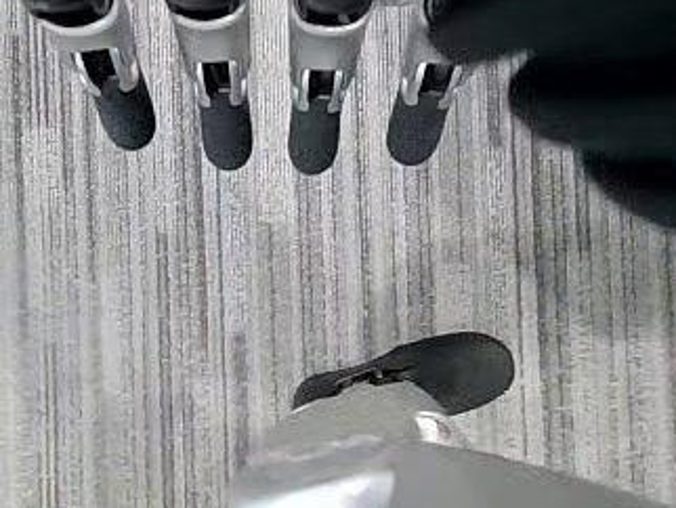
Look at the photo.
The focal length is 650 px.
The distance from the camera to the surface at 93,494 is 545 mm.
The range from the camera to the surface at 628,240 is 540 mm.
The surface at 148,339 lies at roughly 550 mm from the camera.
